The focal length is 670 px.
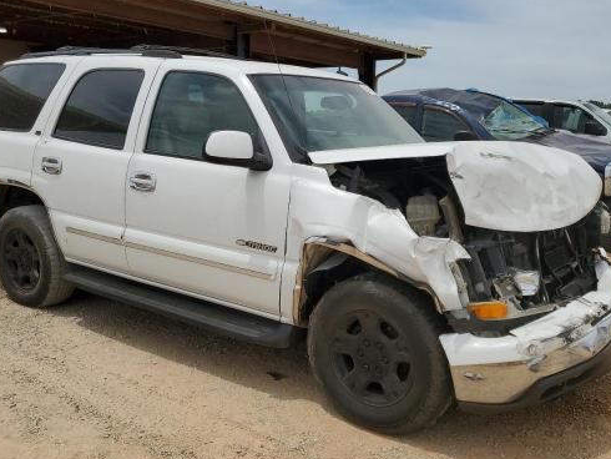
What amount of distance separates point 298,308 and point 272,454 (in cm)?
79

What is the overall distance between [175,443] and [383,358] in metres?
1.11

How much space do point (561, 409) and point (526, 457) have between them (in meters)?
0.58

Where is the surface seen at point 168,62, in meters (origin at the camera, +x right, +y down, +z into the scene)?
(-0.89, -1.09, 4.36)

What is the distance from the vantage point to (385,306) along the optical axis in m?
3.25

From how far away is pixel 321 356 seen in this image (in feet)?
11.7

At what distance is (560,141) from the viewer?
9.10m

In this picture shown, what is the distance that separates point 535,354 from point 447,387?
0.43 metres

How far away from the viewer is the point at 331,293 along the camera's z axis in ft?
11.5

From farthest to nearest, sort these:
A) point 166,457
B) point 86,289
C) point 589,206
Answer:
1. point 86,289
2. point 589,206
3. point 166,457

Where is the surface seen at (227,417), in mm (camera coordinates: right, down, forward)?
(-419, 1009, 3576)

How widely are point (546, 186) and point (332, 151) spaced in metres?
1.16

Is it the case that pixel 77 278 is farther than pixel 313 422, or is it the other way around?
pixel 77 278

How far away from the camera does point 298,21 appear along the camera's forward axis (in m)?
14.6

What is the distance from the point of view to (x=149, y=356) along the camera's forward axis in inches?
173

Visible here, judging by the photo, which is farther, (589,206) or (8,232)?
(8,232)

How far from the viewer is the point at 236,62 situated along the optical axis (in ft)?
13.8

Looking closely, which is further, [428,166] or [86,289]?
[86,289]

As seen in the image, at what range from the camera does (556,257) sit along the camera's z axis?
377cm

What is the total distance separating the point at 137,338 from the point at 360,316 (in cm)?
202

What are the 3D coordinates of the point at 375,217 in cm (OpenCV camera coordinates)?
(35, -6, 330)

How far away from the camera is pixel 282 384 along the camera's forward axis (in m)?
4.04

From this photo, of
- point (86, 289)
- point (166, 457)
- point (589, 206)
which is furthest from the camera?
point (86, 289)
